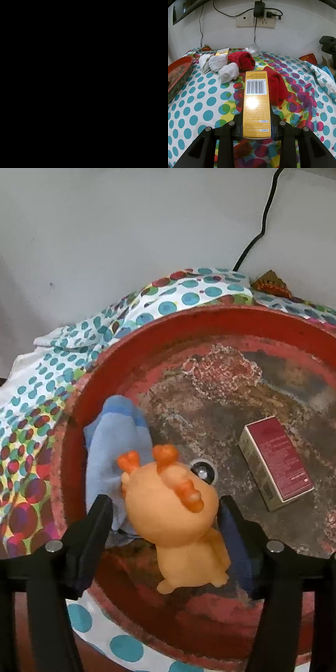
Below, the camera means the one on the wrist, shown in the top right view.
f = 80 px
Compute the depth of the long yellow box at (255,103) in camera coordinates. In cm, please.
8.7 centimetres from the camera.

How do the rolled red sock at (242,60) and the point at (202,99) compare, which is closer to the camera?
The point at (202,99) is the nearer one.

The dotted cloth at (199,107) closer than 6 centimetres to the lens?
no

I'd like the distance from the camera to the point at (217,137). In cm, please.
Around 6.3 centimetres.

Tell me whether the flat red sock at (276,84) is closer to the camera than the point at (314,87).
yes

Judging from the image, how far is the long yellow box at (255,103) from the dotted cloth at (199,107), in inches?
~5.5 inches

